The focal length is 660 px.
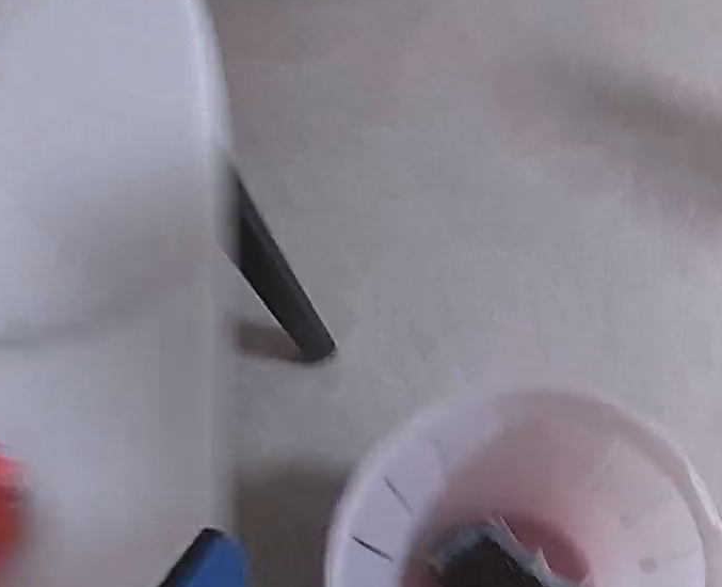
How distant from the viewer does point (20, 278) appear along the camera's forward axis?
0.25 metres

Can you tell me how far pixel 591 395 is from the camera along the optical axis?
41.1cm

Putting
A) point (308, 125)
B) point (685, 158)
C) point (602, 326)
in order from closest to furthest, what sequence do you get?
point (602, 326), point (685, 158), point (308, 125)

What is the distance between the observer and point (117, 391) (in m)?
0.22

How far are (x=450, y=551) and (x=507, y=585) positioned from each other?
61mm

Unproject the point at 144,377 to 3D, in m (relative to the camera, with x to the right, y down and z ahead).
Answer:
(-0.077, 0.027, 0.222)

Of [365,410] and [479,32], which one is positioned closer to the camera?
[365,410]

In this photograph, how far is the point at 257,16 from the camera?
4.857 ft

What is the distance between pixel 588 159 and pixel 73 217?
106.6 centimetres

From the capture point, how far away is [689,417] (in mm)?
907

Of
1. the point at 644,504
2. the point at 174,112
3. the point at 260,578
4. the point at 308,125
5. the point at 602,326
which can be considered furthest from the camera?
the point at 308,125

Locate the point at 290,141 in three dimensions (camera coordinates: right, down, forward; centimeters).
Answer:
(-14.4, -29.6, 126.5)

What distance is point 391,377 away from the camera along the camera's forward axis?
1008 millimetres

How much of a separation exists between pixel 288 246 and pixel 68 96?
84.6 cm

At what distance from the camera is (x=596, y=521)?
52.3 cm

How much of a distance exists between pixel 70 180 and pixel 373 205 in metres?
0.91

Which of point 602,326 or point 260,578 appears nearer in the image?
point 260,578

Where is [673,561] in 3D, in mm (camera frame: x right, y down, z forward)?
(225, 197, 415)

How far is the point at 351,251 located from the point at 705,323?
607 mm

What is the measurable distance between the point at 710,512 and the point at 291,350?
766 mm

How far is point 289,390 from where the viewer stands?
3.360 feet

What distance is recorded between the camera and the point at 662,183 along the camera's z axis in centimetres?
111.5

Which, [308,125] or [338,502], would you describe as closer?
[338,502]
